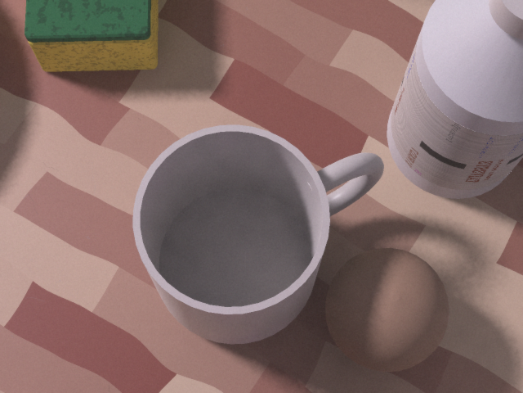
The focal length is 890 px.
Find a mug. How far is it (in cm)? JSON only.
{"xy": [240, 228], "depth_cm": 44.9}
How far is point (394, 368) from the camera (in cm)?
40.0
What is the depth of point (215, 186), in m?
0.448
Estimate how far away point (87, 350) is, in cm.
43.4
